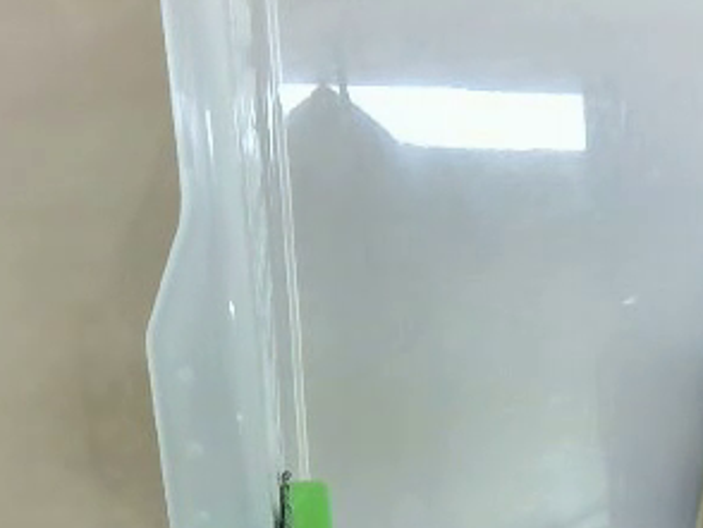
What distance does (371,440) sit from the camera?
7.93 inches

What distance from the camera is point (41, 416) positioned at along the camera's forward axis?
0.194 metres

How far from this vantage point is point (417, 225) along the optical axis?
189 millimetres

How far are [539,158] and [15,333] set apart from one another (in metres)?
0.124

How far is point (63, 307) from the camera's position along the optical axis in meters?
0.187

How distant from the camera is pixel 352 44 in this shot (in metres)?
0.175

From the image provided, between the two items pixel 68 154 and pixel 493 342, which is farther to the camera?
pixel 493 342

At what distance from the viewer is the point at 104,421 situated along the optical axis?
0.195m

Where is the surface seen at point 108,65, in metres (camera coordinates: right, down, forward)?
(-0.050, -0.042, 0.174)

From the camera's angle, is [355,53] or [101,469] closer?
[355,53]

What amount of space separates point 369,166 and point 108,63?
2.34 inches

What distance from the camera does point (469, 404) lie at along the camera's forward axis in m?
0.202

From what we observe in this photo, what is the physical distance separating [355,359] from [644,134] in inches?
3.27

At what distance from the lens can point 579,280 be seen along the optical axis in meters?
0.195

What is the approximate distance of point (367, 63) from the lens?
0.581ft

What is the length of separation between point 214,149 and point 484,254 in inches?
3.97

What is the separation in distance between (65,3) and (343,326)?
0.093 m

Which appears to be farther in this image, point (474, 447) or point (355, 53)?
point (474, 447)

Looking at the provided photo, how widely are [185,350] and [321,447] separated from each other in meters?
0.103

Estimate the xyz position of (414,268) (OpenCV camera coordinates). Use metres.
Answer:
(0.014, 0.001, 0.192)

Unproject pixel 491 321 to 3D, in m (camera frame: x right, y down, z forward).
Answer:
(0.032, 0.013, 0.195)
